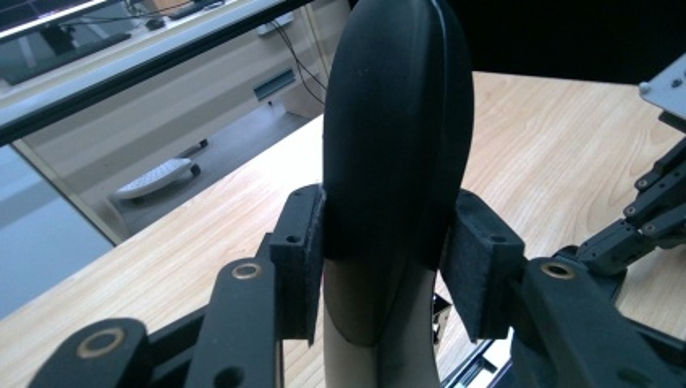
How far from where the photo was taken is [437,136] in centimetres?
7.6

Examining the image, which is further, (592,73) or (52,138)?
(52,138)

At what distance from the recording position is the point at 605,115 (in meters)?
0.412

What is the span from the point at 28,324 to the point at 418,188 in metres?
0.542

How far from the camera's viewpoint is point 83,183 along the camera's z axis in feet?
4.050

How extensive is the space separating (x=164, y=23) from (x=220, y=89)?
0.318 m

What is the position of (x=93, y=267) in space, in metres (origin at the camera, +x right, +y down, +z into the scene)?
(-0.336, 0.101, 0.469)

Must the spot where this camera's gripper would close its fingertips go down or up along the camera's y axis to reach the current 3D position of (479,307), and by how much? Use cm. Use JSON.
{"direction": "down", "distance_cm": 1.8}

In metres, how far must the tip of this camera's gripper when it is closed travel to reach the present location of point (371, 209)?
0.030

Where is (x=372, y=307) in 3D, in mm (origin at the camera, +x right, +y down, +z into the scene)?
(8, 29, 89)

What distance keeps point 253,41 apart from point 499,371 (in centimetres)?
151.2

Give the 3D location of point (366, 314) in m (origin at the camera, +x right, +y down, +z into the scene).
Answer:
(0.006, 0.032, 0.091)

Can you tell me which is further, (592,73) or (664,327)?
(592,73)

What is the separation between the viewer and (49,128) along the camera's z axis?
3.662 ft

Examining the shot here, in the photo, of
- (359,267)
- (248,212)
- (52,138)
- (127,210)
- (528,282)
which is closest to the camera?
(528,282)

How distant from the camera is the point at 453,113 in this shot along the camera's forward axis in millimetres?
76

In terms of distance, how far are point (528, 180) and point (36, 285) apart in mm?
1540

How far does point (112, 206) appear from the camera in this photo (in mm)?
1777

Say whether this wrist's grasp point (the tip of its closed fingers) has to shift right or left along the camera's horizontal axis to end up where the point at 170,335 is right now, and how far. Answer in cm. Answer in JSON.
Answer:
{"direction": "left", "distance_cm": 4.2}

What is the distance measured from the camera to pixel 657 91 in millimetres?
206

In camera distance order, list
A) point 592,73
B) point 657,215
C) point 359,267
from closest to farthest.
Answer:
point 359,267, point 657,215, point 592,73

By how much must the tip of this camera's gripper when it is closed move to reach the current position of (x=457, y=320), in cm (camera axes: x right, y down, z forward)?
(7.9, 9.4, 16.1)

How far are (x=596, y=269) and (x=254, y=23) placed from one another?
3.828 ft

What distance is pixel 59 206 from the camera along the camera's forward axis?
3.837ft

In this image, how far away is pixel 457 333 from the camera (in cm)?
26.6

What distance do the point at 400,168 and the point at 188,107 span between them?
1.493m

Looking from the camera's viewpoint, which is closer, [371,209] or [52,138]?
[371,209]
